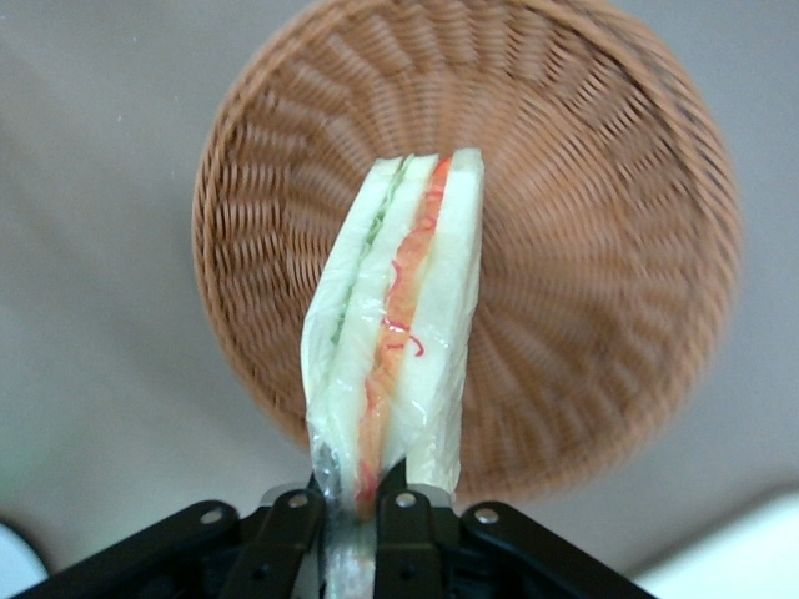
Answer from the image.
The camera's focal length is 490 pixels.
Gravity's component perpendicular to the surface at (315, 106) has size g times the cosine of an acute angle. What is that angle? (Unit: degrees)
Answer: 50°.
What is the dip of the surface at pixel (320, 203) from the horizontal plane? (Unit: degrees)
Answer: 4°.
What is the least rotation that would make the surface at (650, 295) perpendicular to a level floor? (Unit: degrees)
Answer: 34°.
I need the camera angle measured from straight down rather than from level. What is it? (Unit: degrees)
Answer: 20°.
